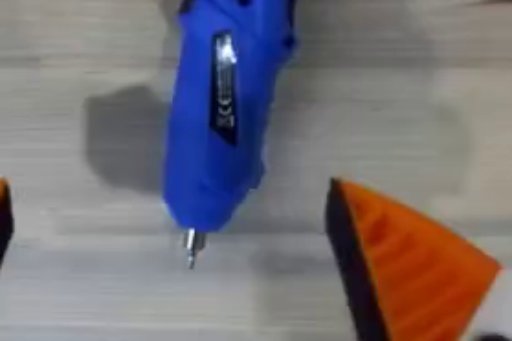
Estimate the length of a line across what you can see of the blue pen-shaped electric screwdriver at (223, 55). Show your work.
Physical span ≈ 4.7 cm
Opposite edges: (183, 51), (285, 62)
Span in pixels = √((285 − 183)² + (62 − 51)²) = 103 px
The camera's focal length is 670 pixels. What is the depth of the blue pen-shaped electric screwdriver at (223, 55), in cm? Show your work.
Depth = focal length × physical span ÷ span in pixels = 670 × 4.7 ÷ 103 = 30.6 cm
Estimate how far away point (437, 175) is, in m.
0.35
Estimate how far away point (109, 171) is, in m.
0.36
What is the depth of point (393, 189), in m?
0.35
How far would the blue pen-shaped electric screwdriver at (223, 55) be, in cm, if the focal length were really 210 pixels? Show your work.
Depth = focal length × physical span ÷ span in pixels = 210 × 4.7 ÷ 103 = 9.6 cm
